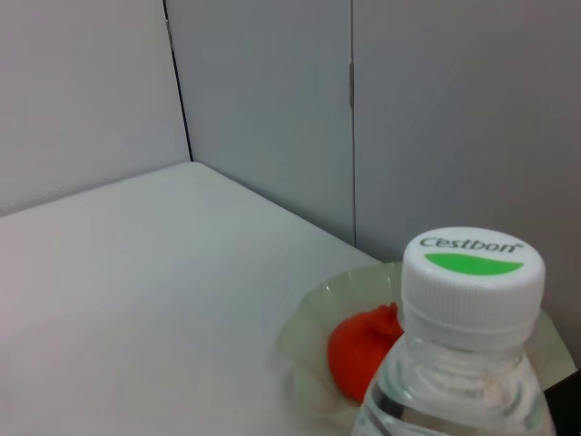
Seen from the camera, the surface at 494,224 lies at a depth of 51.4 cm.
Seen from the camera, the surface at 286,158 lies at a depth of 74.6 cm.
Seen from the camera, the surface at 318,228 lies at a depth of 72.1 cm.
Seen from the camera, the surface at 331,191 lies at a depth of 69.3 cm.
